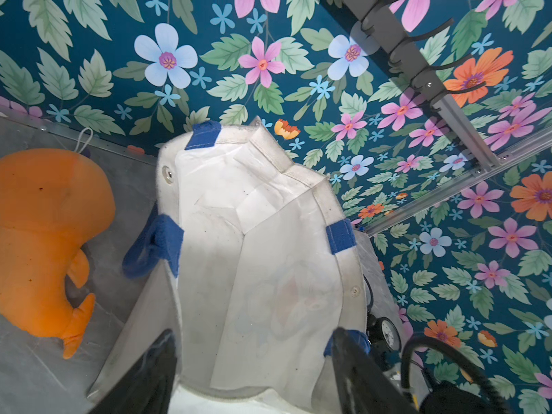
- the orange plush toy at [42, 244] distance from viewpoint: 23.0 cm
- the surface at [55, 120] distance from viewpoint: 37.3 cm
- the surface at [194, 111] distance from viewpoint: 42.1 cm
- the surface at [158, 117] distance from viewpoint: 41.3 cm
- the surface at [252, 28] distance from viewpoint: 33.8 cm
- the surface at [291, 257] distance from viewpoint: 37.5 cm
